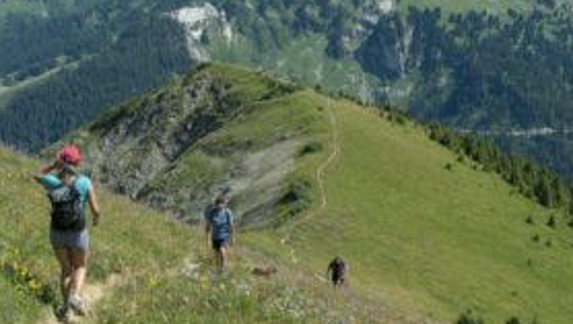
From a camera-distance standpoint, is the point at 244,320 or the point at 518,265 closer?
the point at 244,320

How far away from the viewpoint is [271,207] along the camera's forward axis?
65058 mm

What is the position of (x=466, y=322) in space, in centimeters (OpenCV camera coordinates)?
(1302, 1169, 4453)

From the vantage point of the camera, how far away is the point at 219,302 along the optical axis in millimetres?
12098

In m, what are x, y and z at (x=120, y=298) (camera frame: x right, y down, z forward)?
(-3.37, 2.79, 12.45)

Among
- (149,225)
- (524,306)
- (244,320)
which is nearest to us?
(244,320)

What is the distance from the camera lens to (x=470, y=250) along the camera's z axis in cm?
6430

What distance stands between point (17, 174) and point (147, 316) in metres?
13.3

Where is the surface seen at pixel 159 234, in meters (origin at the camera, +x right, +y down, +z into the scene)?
(-4.63, 2.69, 22.65)

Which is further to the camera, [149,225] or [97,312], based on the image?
[149,225]

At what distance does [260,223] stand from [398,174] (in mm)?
21947

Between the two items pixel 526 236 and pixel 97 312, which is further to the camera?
pixel 526 236

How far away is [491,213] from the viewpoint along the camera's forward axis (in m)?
76.6

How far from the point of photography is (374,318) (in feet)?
46.0

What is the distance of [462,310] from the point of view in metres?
50.5

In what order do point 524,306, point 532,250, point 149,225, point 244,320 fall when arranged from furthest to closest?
point 532,250, point 524,306, point 149,225, point 244,320

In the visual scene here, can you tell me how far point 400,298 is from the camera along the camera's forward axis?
4667cm

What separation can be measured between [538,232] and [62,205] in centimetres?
7420

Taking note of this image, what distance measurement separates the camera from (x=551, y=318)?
58340 millimetres

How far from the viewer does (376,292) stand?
45.2 metres

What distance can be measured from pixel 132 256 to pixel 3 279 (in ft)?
17.5

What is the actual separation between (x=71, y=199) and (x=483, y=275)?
2120 inches

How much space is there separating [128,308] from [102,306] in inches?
33.4
